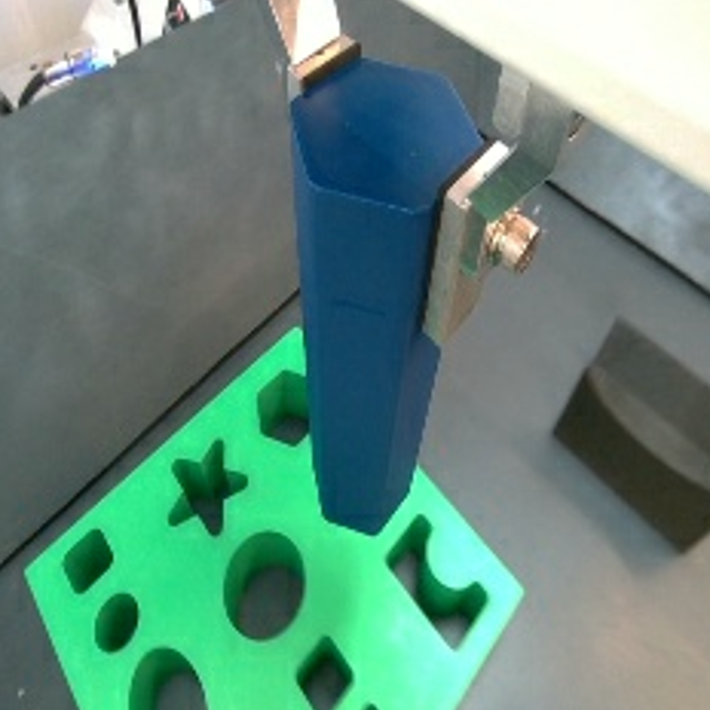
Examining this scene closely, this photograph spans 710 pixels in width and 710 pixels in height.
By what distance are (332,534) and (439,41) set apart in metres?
0.454

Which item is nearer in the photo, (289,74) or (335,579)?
(289,74)

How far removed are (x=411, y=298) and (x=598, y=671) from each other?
31.1cm

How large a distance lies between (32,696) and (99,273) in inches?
8.84

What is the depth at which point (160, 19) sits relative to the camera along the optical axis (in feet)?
1.596

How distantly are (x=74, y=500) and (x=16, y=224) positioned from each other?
0.163m

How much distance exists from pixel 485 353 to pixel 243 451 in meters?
0.240

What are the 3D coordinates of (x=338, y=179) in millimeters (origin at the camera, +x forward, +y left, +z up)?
(116, 4, 32)

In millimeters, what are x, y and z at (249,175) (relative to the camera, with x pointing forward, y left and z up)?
(443, 98, 125)

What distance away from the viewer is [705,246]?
0.490 metres

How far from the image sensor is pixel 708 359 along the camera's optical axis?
463mm

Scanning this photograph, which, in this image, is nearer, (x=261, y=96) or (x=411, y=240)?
(x=411, y=240)

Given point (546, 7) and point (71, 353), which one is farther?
point (71, 353)

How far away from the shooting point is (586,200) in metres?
0.559

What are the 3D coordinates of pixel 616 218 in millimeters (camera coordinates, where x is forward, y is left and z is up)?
(543, -298, 116)

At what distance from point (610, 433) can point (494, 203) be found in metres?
0.320

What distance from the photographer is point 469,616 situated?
0.333m

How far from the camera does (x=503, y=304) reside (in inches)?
19.27

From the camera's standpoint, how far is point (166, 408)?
41.5cm

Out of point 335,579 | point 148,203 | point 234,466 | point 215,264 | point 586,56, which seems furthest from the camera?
point 215,264

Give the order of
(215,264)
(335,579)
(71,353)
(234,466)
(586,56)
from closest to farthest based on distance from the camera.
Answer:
(586,56) → (335,579) → (234,466) → (71,353) → (215,264)

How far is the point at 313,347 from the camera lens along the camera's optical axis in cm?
15.6

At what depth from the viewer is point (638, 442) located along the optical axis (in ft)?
1.167
